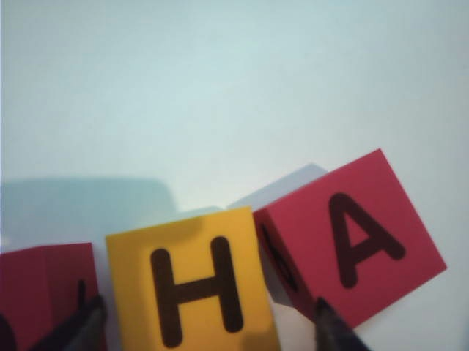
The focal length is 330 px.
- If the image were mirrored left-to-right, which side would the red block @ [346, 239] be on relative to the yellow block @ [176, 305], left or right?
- left
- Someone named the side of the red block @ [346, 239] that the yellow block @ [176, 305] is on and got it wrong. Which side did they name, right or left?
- right
